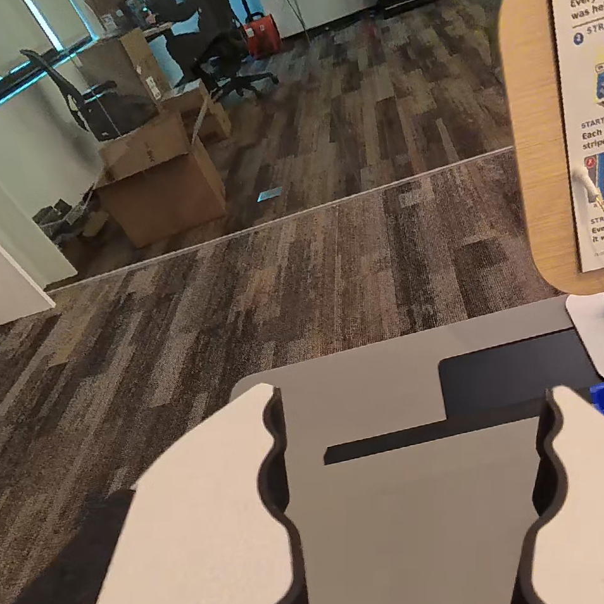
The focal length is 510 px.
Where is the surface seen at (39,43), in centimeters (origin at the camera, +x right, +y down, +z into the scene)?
(-186.8, -184.6, 505.3)

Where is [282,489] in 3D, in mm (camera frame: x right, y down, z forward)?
(-4, 38, 100)

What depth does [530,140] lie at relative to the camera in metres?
0.385

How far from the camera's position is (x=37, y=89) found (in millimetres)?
4637

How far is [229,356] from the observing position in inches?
85.70

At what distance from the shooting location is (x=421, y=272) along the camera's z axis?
2.106m

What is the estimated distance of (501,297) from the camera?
1.765 m

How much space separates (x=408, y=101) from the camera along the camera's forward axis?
3.924 metres

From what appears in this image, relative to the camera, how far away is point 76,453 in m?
2.044

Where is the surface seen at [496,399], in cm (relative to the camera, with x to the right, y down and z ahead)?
(20.5, 10.1, 49.7)

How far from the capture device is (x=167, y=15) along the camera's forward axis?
18.814 feet

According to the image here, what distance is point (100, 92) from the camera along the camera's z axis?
4.705 m
